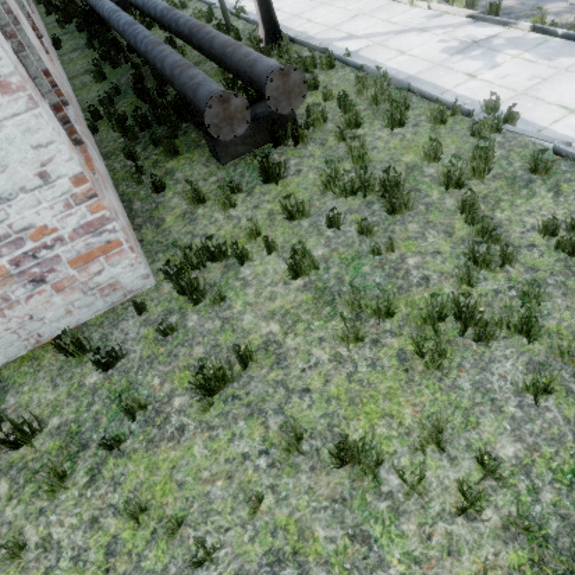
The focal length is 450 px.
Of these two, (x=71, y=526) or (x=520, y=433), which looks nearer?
(x=520, y=433)

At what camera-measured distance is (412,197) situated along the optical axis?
5.92 m

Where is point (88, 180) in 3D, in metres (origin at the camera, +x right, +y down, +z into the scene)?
(-2.12, -1.16, 4.76)

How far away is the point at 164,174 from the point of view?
7862 mm

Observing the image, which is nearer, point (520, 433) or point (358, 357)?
point (520, 433)

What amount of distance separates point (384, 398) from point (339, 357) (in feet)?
2.10

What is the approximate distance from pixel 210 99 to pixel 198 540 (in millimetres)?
5415

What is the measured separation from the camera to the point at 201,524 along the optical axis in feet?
12.7

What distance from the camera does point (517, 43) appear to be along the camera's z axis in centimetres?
813

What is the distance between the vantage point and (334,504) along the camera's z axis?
12.2 feet

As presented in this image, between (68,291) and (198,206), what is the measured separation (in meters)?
2.33

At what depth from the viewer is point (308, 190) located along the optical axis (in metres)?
6.58

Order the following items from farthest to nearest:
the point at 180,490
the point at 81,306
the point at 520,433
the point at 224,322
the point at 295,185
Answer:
the point at 295,185
the point at 81,306
the point at 224,322
the point at 180,490
the point at 520,433

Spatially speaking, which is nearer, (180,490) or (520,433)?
(520,433)

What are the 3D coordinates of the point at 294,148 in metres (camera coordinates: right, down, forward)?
(0.13, -2.41, 7.45)

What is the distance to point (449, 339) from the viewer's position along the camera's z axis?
14.5 ft

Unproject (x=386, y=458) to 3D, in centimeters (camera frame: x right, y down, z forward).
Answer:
(84, 142, 384)

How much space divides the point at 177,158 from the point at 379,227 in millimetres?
4387

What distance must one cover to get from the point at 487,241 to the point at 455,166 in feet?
3.93

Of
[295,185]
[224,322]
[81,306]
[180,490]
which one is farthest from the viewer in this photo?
[295,185]

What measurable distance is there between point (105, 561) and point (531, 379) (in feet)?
12.5

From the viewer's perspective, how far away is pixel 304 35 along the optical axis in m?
11.0

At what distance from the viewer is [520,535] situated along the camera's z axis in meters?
3.28
